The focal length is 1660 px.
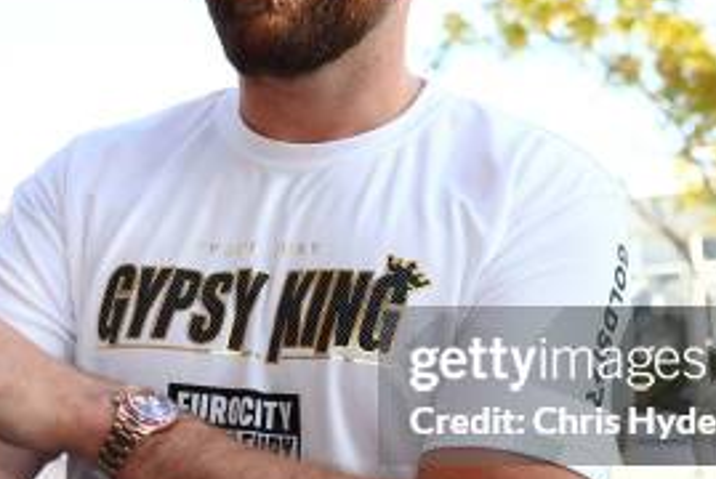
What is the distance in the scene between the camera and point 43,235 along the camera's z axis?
183 cm

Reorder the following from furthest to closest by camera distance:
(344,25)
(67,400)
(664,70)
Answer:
(664,70), (344,25), (67,400)

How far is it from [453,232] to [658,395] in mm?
1096

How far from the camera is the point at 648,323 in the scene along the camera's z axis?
118 inches

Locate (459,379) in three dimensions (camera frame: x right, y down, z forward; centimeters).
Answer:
(9, 13, 158)

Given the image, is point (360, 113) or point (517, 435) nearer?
point (517, 435)

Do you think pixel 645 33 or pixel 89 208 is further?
pixel 645 33

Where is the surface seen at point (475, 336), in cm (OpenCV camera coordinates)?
(11, 9, 161)

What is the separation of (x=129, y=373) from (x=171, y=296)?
9 cm

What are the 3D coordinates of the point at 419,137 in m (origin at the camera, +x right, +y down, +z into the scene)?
(0.07, -0.11, 1.80)

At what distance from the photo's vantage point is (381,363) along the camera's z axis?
5.38ft

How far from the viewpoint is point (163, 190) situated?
181 cm

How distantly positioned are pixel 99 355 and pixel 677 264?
32645 millimetres

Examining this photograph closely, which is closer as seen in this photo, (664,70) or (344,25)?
(344,25)

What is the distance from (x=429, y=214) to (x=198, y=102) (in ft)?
1.37

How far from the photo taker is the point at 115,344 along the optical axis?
1.72m

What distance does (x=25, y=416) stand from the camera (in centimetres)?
143

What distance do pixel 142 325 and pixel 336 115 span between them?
31 centimetres

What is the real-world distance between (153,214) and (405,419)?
37cm

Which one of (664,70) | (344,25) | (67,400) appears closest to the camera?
(67,400)

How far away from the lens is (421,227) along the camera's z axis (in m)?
1.68

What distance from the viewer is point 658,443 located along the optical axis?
2.80m

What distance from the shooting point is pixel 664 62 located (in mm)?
13171
